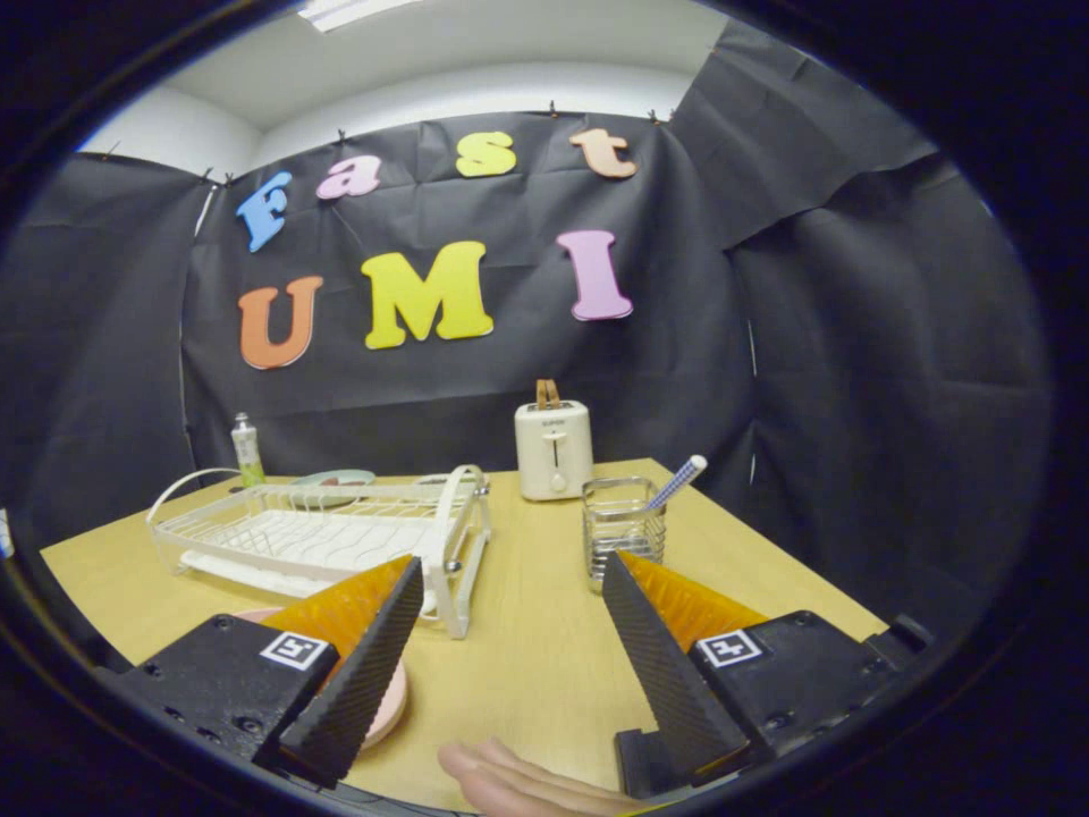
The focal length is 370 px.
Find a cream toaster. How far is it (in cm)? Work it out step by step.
Position in the image: (553, 427)
Edge pixels: (518, 452), (591, 445)
Size in pixels = √((591 - 518)² + (452 - 445)²) = 73 px
Actual size ≈ 11.8 cm
Depth = focal length × actual size / size in pixels = 370 × 11.8 / 73 = 59.8 cm
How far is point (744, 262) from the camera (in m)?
0.77
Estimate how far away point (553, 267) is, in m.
0.87
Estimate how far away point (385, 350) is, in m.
0.89
